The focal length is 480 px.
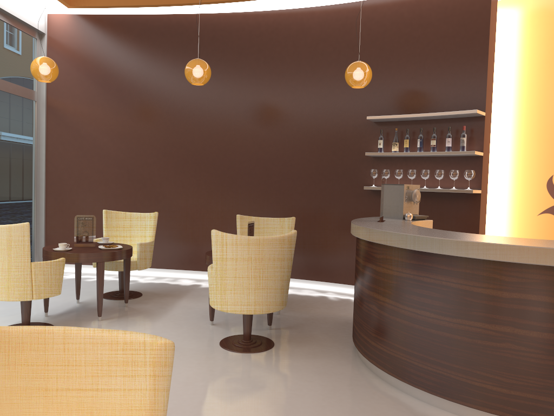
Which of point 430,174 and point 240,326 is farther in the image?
point 430,174

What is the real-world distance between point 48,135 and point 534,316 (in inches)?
268

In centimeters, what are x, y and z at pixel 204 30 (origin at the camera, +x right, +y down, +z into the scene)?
(-104, -253, 686)

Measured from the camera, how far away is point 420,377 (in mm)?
3137

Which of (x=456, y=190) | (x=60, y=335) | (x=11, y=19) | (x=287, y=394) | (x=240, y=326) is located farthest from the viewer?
(x=11, y=19)

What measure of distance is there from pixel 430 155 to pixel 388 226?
7.38ft

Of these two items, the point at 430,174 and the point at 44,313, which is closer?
the point at 44,313

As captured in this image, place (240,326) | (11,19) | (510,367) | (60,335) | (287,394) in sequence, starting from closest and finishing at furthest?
(60,335), (510,367), (287,394), (240,326), (11,19)

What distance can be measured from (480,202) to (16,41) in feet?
20.8

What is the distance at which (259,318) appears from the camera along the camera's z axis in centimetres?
499

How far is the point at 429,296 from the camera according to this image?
10.1 ft

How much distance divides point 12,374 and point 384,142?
17.7 ft

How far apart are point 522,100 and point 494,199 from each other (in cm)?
125

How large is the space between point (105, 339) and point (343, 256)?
5314mm

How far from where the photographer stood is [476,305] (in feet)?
9.40

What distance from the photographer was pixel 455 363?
9.69 ft

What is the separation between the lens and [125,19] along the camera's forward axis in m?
6.99

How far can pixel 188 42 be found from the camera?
6901 mm

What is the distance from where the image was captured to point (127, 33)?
7.00 meters

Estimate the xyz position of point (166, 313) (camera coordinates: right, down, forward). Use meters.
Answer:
(-1.17, 1.12, 5.06)

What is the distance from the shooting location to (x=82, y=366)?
50.3 inches

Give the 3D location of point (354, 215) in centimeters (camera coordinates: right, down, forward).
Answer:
(101, 10, 632)

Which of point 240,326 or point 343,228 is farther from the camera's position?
point 343,228
